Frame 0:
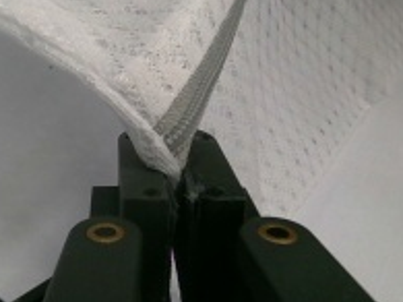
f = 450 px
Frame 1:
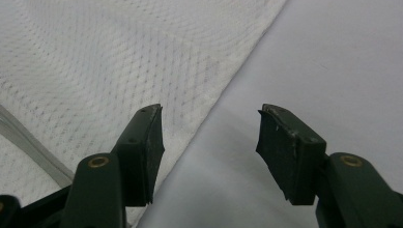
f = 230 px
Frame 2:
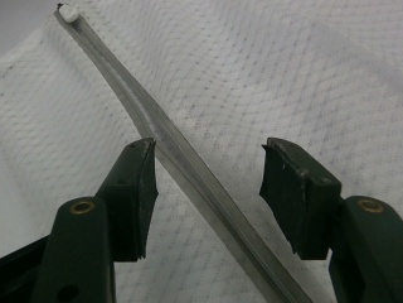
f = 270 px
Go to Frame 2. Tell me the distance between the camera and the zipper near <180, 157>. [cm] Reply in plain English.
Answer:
The zipper near <180, 157> sits about 14.2 cm away.
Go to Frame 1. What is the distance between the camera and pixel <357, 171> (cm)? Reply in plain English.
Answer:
About 6.2 cm from the camera.
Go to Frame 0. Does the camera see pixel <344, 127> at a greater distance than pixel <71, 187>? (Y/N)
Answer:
Y
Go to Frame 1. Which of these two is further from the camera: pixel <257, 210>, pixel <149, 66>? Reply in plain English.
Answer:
Probably pixel <149, 66>.
